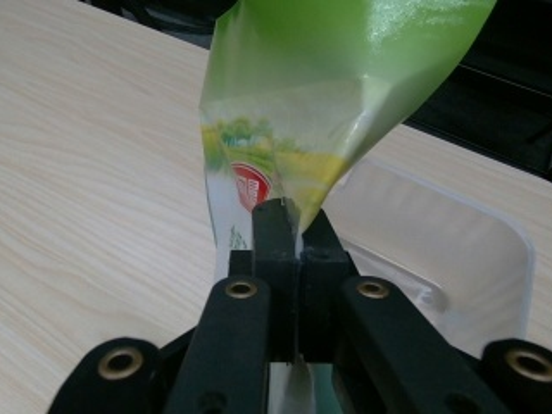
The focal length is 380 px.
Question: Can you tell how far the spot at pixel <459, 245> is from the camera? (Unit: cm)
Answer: Approx. 29.0 centimeters

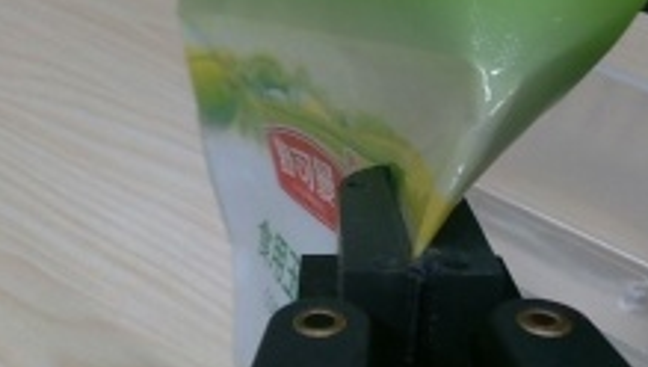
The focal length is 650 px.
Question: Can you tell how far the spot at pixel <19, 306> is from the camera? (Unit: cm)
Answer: Approx. 29.9 centimeters

